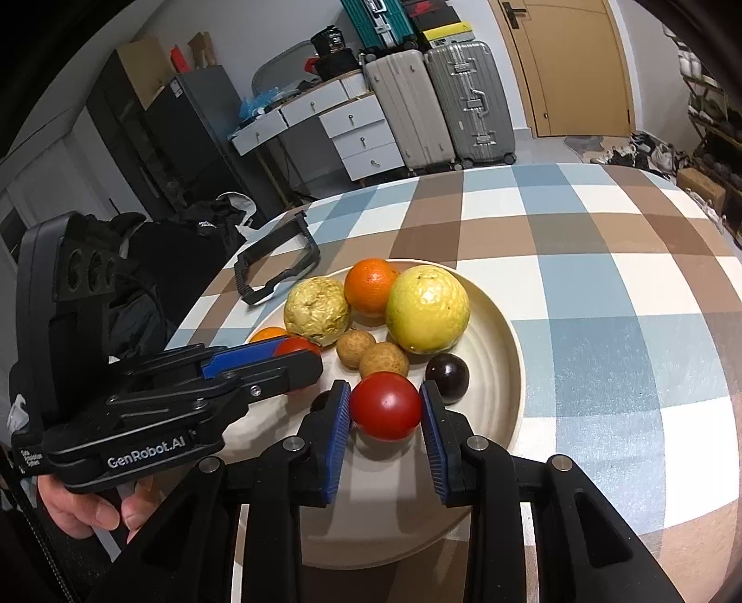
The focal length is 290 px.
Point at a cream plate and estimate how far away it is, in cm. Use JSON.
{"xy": [387, 514], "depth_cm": 11.5}
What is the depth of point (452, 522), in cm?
8.8
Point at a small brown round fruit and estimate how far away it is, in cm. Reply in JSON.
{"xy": [385, 356], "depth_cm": 15.1}
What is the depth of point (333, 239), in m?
0.33
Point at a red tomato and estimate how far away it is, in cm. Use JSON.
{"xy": [385, 402], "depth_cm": 10.8}
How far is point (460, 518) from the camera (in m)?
0.09
